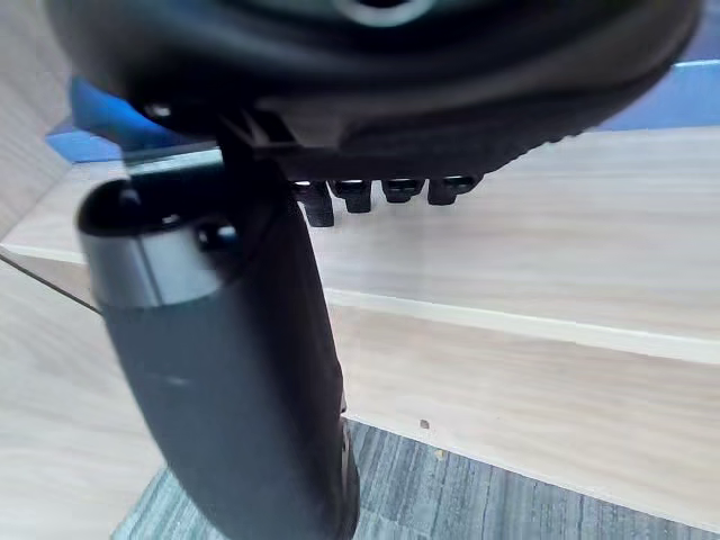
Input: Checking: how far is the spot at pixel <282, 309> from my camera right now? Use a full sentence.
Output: Seen from the camera, the spot at pixel <282, 309> lies at a depth of 61 mm.
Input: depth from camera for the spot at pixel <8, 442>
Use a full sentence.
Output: The camera sees the spot at pixel <8, 442> at a depth of 432 mm.
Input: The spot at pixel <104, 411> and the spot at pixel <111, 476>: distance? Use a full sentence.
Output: The straight-line distance between the spot at pixel <104, 411> and the spot at pixel <111, 476> is 139 mm.
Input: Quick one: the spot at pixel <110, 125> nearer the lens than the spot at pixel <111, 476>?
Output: yes
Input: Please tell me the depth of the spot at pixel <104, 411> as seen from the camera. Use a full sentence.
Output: In camera coordinates, the spot at pixel <104, 411> has a depth of 531 mm.
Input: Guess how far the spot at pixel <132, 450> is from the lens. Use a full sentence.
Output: The depth of the spot at pixel <132, 450> is 594 mm.
